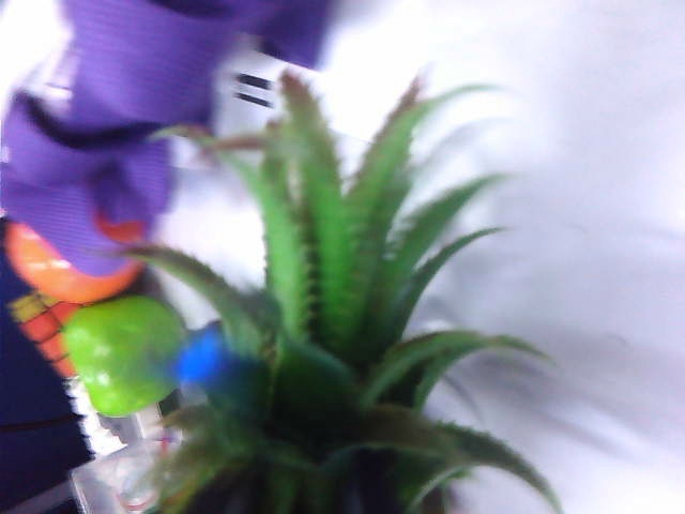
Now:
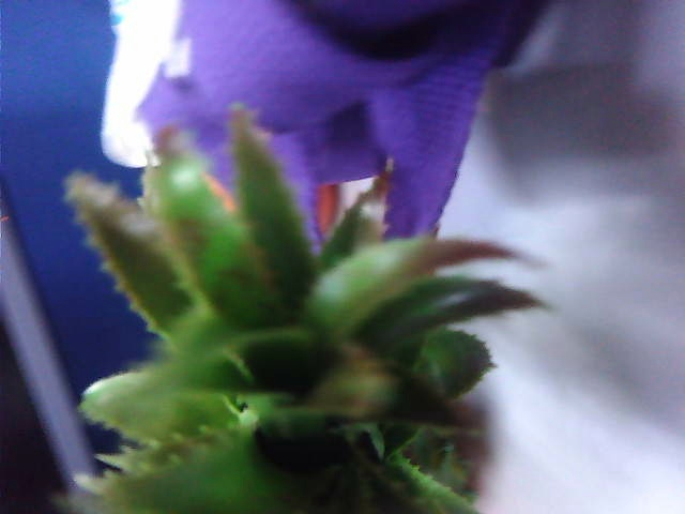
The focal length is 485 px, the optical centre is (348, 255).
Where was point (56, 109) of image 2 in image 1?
out of view
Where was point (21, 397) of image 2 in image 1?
out of view
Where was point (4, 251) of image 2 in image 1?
out of view
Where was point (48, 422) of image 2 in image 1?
out of view
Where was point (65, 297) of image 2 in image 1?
out of view
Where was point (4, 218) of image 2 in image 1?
out of view
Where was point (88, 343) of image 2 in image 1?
out of view
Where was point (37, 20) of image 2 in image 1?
out of view
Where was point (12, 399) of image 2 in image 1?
out of view
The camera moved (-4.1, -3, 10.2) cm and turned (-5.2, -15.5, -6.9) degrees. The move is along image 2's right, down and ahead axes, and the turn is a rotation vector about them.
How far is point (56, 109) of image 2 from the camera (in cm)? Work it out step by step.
Same point in image 1: out of view, so can't triangulate
Depth by eye ~ 37.1 cm
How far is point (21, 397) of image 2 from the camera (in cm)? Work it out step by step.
Same point in image 1: out of view, so can't triangulate
Depth by eye ~ 29.4 cm
